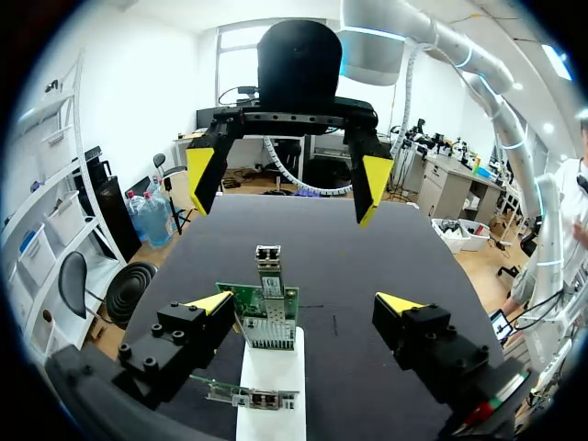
[request] quick check: the point at x=424, y=127 or the stand at x=271, y=376 closer to cam?
[reply] The stand at x=271, y=376 is closest.
[request] What's the length of the vector from the stand at x=271, y=376 to the point at x=424, y=127, in inches?
[reply] About 127.1 inches apart.
[request] What distance is there between the card at x=267, y=318 and the silver optical module at x=269, y=261, in inches?
[reply] Straight line: 2.8 inches.
[request] Now determine: the point at x=199, y=199 or the card at x=267, y=318, which is farther from the camera?
[reply] I'd go with the card at x=267, y=318.
[request] depth check: the silver optical module at x=269, y=261 vs the point at x=246, y=121, which is farther
[reply] The more distant is the point at x=246, y=121.
[request] How far off is the point at x=264, y=342 from whoever took this picture, in inches?
[reply] I'd estimate 7.6 inches.
[request] Please report how much more distance separates the camera from the point at x=168, y=86 than from the point at x=180, y=209. [inches]
[reply] My estimate is 13.8 inches.
